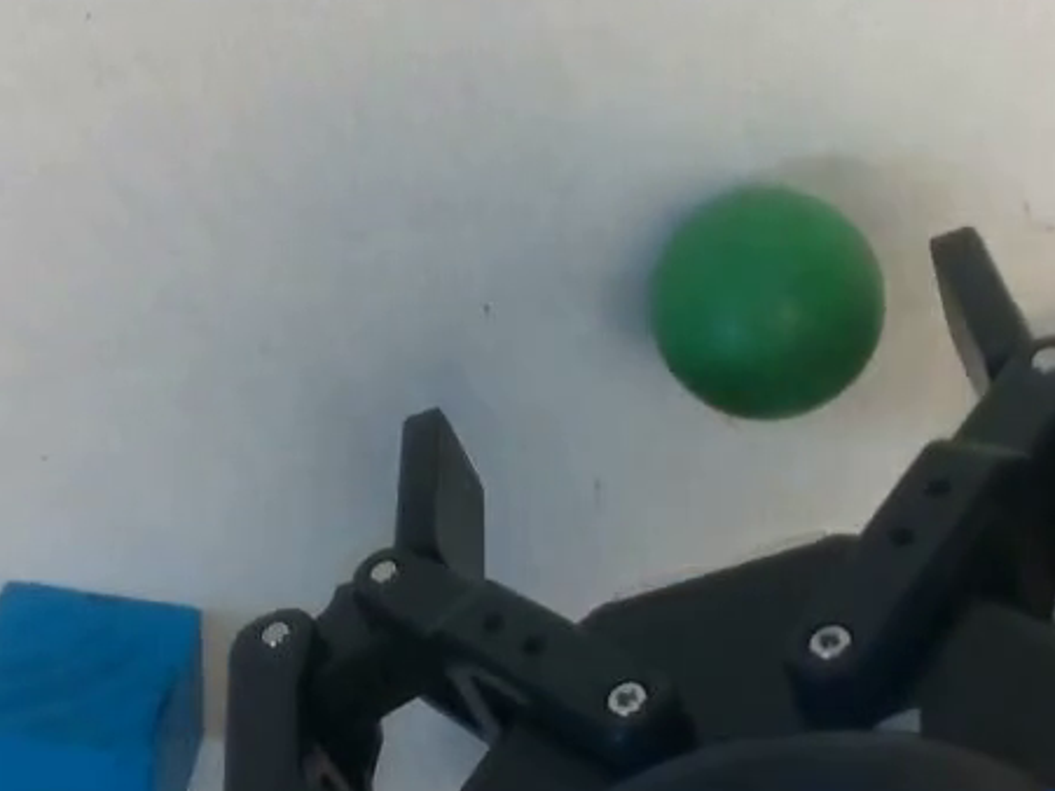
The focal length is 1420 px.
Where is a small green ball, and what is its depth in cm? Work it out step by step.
Location: (768, 293)
Opposite edges: (651, 300), (883, 300)
Apparent size = 883 - 651 = 232 px
True size ≈ 4.1 cm
Distance from the camera = focal length * true size / apparent size = 1420 * 4.1 / 232 = 25.1 cm
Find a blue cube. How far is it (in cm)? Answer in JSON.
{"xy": [73, 719], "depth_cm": 33.3}
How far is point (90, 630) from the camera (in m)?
0.35
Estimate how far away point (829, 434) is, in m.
0.32
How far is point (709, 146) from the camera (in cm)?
27.3
